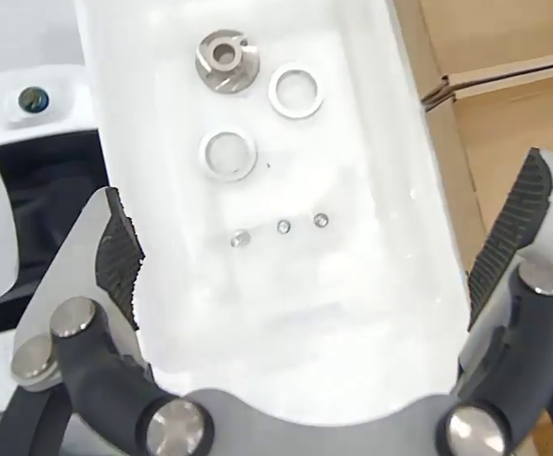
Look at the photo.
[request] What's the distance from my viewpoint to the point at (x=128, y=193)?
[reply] That's 364 millimetres.
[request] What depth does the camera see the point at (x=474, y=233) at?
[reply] 303 millimetres.
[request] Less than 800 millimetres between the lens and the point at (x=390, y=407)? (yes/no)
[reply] Yes
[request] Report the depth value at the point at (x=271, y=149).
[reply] Somewhere near 352 millimetres.
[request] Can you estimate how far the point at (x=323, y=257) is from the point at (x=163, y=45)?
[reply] Straight line: 236 millimetres.
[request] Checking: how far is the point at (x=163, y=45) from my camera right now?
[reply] It's 349 millimetres away.
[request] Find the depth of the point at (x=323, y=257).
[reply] Its depth is about 359 millimetres.
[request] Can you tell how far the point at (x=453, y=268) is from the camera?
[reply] It's roughly 354 millimetres from the lens.
